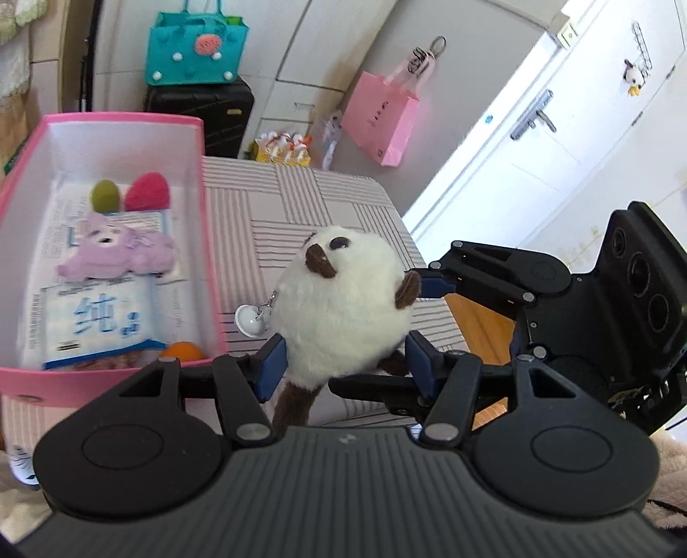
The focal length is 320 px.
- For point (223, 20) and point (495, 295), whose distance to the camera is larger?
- Point (223, 20) is further away.
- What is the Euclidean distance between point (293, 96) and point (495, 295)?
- It's about 50.3 inches.
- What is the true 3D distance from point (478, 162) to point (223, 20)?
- Best guess: 35.6 inches.
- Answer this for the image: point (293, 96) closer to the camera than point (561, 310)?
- no
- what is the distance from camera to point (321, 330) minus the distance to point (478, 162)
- Around -31.9 inches, I think.
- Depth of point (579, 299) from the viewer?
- It's roughly 6.1 inches from the lens.
